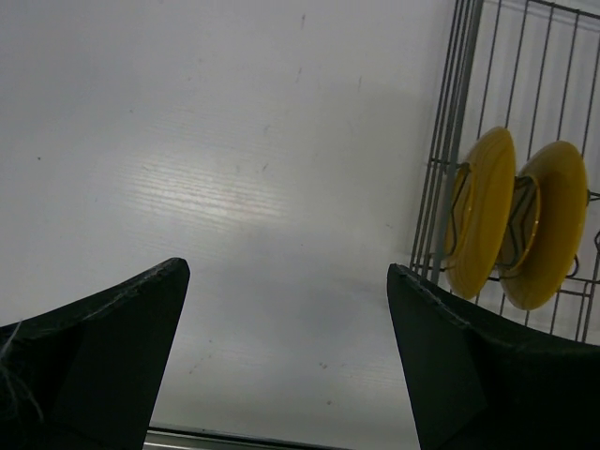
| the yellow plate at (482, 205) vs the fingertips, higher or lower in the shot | higher |
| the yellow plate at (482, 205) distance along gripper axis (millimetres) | 103 |
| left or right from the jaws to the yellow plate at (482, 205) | right |
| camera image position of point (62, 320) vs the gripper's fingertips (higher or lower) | lower |
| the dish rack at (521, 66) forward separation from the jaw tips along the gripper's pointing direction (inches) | 12.4 |
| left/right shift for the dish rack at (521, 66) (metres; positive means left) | -0.249 |
